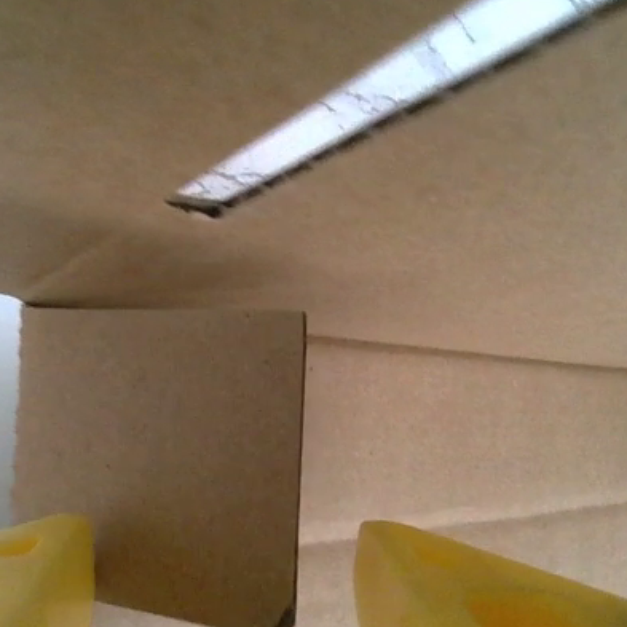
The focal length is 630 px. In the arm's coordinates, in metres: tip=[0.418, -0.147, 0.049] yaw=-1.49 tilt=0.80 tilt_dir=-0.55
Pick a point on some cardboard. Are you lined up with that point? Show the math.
Cardboard: at (161, 415)
Spot straight below the gripper: (227, 551)
Offset right in the image ~ -0.012 m
Offset up in the image ~ 0.020 m
Image right, in the arm's axes = (cos(yaw), sin(yaw)) = (cos(-1.49), sin(-1.49)) = (0.081, -0.997)
Image up, in the arm's axes = (-sin(yaw), cos(yaw)) = (0.997, 0.081)
Move = offset right * image right + offset up * image up = -0.012 * (0.081, -0.997) + 0.020 * (0.997, 0.081) = (0.019, 0.014) m
Target = tip + move = (0.418, -0.147) + (0.019, 0.014) = (0.437, -0.133) m
Length of the move = sqrt(0.019**2 + 0.014**2) = 0.024 m
Lined up (within 0.02 m)? 0.024 >= 0.02, so no
